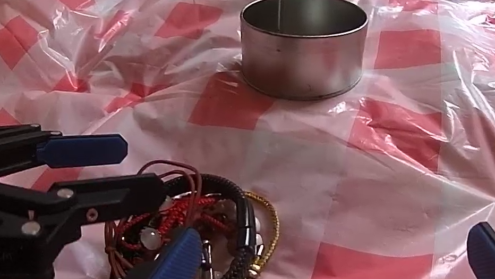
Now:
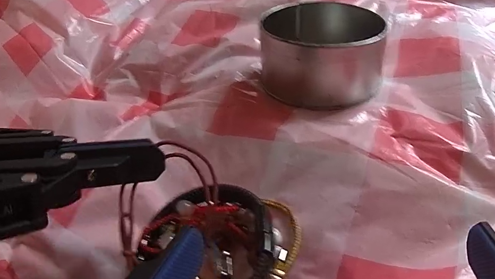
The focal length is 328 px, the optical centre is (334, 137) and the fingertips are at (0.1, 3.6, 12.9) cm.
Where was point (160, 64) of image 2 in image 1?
[144, 56]
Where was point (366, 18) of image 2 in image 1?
[347, 10]
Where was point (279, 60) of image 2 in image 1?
[259, 51]
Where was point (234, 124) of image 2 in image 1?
[215, 114]
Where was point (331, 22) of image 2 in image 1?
[312, 14]
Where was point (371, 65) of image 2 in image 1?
[351, 56]
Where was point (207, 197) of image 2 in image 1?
[190, 190]
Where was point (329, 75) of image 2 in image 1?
[308, 66]
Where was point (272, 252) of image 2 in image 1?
[253, 248]
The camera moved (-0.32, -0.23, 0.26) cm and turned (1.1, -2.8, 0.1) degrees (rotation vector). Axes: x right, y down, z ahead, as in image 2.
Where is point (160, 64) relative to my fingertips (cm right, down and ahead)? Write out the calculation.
Match in image 1: (144, 56)
Lens distortion: too large to triangulate
Depth by eye ≈ 27.8 cm
Right of the camera ≈ -16.8 cm
Down from the camera ≈ -7.1 cm
Offset = (right, down, depth) - fingertips = (-16.8, -7.1, 27.8) - (0.1, 3.6, 12.9) = (-16.9, -10.7, 14.9) cm
If I closed now, would that point be between the fingertips? no
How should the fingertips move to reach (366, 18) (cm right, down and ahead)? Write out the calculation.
Match in image 1: (347, 10)
Lens distortion: small
With the camera's turn undone = (347, 10) rotated by (-1.1, 2.8, -0.1) degrees = (363, 17)
Parallax in x = 363 - 366 = -3 px, too small to triangulate
Depth by eye ≈ 26.5 cm
Right of the camera ≈ 2.7 cm
Down from the camera ≈ -10.2 cm
Offset = (right, down, depth) - fingertips = (2.7, -10.2, 26.5) - (0.1, 3.6, 12.9) = (2.6, -13.8, 13.6) cm
If I closed now, would that point be between the fingertips? no
